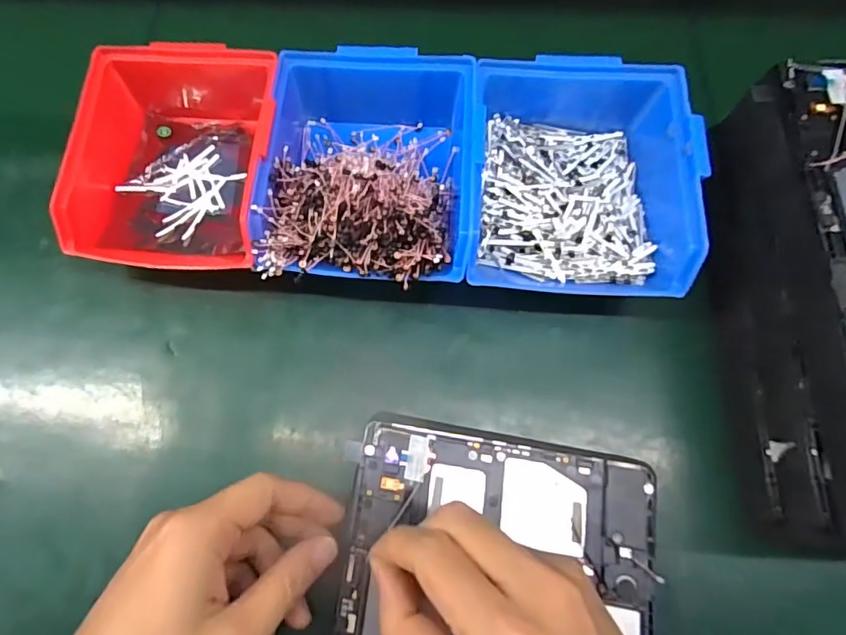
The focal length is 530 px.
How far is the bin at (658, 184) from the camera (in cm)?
32.8
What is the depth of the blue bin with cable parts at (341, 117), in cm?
33.4
